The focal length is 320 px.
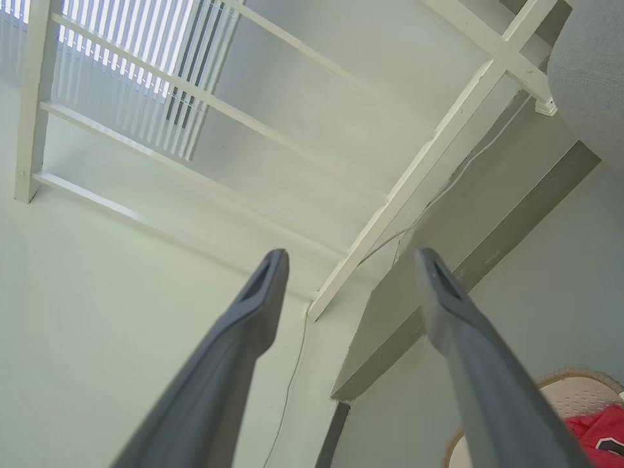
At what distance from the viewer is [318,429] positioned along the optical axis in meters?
0.98

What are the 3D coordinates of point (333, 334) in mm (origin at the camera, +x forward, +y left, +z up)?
(1032, -72, -327)

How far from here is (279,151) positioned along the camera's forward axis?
100.9 centimetres

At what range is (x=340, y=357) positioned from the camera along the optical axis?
103.1 cm

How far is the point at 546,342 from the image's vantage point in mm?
504

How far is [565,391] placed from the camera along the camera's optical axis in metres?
0.35

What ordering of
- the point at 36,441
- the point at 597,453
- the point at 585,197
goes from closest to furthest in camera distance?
the point at 597,453 < the point at 585,197 < the point at 36,441

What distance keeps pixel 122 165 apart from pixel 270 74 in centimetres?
49.4

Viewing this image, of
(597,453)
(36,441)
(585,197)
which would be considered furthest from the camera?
(36,441)

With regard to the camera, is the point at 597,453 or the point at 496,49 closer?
the point at 597,453

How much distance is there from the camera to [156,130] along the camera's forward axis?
0.92 m

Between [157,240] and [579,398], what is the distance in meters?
0.98

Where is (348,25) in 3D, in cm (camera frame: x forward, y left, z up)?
(81.7, -9.6, 54.7)

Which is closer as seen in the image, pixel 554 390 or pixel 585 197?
pixel 554 390

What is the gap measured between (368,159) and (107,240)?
30.82 inches

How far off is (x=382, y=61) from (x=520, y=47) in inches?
14.18

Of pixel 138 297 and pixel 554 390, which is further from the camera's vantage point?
pixel 138 297

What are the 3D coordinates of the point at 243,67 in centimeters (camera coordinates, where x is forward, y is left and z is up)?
(89.5, 18.8, 46.2)

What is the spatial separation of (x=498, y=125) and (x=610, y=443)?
0.74 m

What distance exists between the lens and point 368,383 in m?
0.95

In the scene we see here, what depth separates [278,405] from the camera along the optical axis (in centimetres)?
95.6

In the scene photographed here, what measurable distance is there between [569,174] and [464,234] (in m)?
0.25

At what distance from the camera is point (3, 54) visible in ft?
3.14
